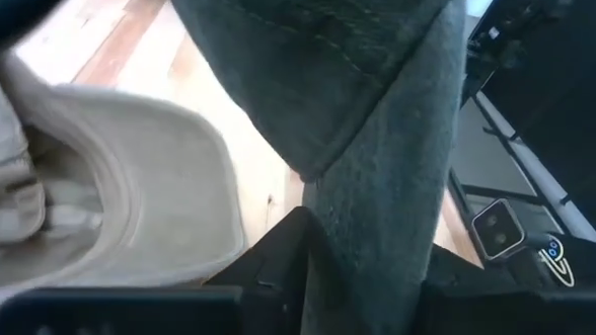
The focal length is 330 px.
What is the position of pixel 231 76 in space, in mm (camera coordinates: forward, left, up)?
(88, 18, 24)

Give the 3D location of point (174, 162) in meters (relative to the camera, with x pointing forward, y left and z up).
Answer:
(0.278, 0.103, 0.004)

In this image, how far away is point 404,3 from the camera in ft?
0.195

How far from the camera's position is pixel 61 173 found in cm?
25.2

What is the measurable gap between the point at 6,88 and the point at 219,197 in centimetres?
15.7

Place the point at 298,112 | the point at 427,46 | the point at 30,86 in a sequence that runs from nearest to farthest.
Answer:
the point at 427,46, the point at 298,112, the point at 30,86

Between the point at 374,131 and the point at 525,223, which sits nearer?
the point at 374,131

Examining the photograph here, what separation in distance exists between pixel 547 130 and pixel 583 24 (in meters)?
0.620

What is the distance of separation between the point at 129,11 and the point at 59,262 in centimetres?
37.0

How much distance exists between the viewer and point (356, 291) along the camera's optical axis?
0.260ft

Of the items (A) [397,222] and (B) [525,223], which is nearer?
(A) [397,222]

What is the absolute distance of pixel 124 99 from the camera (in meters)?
0.250

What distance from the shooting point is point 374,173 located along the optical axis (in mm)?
72

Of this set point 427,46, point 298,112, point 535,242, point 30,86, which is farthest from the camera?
point 535,242

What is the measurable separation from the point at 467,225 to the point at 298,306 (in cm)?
30.1

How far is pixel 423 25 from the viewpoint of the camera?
0.059 metres

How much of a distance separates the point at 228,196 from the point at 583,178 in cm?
219.1

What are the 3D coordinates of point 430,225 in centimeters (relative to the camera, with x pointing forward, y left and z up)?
(6.6, -2.7, -1.2)

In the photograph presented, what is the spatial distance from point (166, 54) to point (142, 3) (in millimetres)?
137

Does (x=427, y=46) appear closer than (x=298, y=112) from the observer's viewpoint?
Yes

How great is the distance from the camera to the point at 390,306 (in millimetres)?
72

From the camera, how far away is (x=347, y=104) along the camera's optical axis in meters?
0.074

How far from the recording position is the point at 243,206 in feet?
0.910
